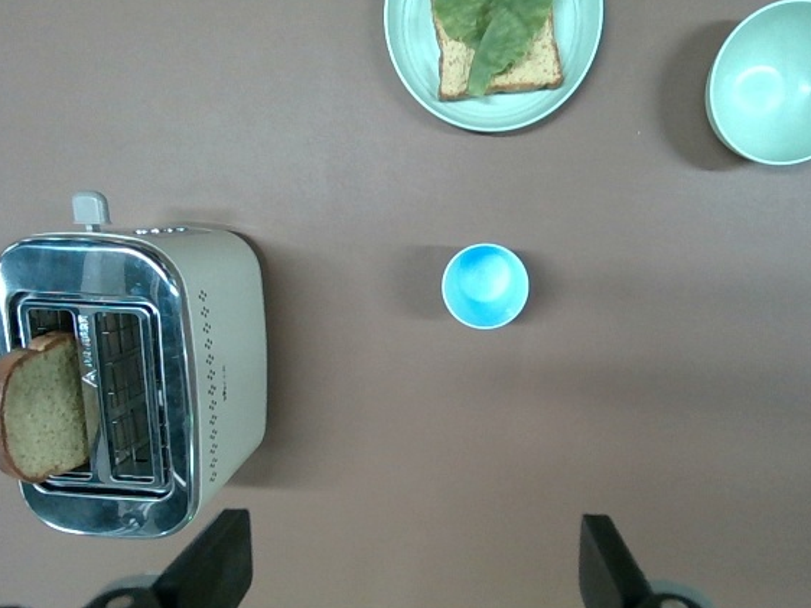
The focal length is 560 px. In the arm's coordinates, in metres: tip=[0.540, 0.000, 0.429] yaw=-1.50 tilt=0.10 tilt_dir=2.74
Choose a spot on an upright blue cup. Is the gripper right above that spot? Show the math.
Upright blue cup: pixel (484, 286)
Where the gripper would land: (460, 319)
Gap right in the image ≈ 0.025 m
Gap up in the image ≈ 0.035 m
Image right, in the arm's axes = (cos(yaw), sin(yaw)) = (cos(-1.50), sin(-1.50)) = (0.071, -0.997)
Image up, in the arm's axes = (-sin(yaw), cos(yaw)) = (0.997, 0.071)
Move = gap right × image right + gap up × image up = 0.025 × (0.071, -0.997) + 0.035 × (0.997, 0.071) = (0.037, -0.022) m
New position = tip + move = (0.540, 0.000) + (0.037, -0.022) = (0.577, -0.022) m
Distance to move = √(0.037² + (-0.022)²) = 0.043 m
Lined up (within 0.02 m)? 0.043 ≥ 0.02, so no
